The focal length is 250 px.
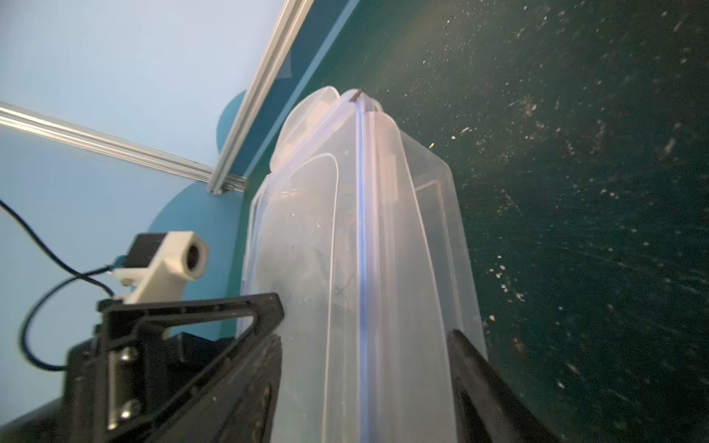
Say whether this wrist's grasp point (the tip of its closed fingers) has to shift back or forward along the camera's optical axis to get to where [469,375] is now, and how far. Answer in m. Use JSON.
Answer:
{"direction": "back", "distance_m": 0.018}

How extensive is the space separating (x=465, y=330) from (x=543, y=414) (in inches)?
1.62

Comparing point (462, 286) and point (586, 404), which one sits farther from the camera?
point (462, 286)

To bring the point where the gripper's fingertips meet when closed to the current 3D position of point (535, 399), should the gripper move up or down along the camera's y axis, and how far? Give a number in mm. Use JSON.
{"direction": "down", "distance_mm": 26}

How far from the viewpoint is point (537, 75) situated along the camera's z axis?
0.456 feet

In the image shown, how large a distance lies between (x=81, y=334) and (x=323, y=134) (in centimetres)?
66.1

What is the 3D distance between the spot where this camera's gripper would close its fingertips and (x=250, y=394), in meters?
0.04

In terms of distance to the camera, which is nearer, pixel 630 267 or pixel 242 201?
pixel 630 267

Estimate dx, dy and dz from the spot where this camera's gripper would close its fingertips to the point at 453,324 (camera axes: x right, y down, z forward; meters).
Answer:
(0.055, 0.011, 0.047)

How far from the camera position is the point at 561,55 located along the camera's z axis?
132 millimetres

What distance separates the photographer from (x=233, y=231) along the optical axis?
70.1cm

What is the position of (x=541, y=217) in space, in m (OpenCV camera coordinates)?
(0.091, 0.004, 0.121)

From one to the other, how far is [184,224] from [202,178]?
0.13 meters

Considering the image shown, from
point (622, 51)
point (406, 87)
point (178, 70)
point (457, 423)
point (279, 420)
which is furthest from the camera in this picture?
point (178, 70)

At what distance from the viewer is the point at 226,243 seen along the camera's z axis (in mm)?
681

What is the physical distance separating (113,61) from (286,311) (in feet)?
2.02

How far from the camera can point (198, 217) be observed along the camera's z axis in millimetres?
665

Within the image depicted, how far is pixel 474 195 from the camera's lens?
152 mm

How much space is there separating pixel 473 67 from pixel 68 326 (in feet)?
2.50

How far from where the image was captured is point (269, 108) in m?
0.54

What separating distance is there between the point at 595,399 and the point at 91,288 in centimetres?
75.8

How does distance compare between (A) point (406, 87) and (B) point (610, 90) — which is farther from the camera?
(A) point (406, 87)

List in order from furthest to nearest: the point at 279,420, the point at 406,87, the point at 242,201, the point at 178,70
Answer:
the point at 242,201, the point at 178,70, the point at 406,87, the point at 279,420

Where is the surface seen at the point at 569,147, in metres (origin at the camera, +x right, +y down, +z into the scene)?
(0.103, -0.027, 0.119)

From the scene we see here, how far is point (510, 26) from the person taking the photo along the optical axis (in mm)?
160

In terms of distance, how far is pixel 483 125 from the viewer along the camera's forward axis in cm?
15.9

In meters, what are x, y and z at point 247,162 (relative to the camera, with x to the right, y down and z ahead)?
(-0.295, -0.116, 0.675)
